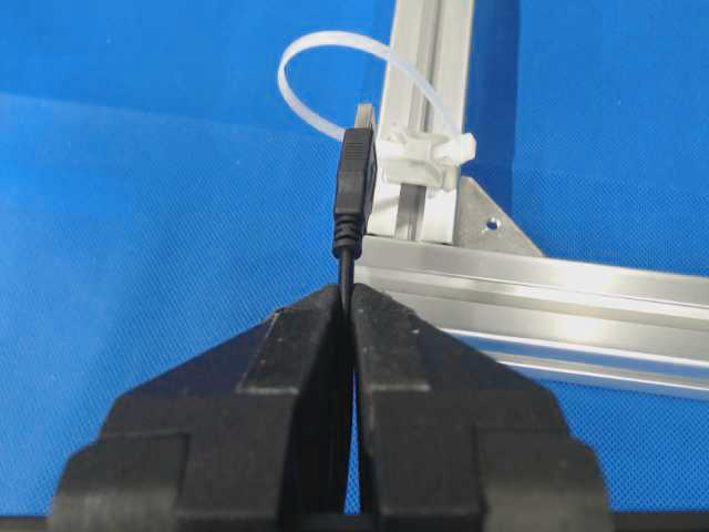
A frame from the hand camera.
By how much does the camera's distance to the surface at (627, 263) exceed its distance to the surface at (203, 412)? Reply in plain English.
The additional distance from the camera to the surface at (627, 263), beyond the surface at (203, 412), is 0.174 m.
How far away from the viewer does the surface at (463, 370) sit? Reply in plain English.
In camera coordinates, the surface at (463, 370) has a depth of 0.090 m.
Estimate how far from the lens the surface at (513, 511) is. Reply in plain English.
The camera depth at the surface at (513, 511) is 0.064 m.
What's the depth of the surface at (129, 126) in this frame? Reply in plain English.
Measured from the camera, the surface at (129, 126) is 0.277 m away.
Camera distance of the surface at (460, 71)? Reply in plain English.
The distance from the camera to the surface at (460, 71) comes out to 0.260 m.
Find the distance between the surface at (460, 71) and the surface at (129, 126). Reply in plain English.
Going straight from the surface at (460, 71) to the surface at (129, 126) covers 0.127 m.
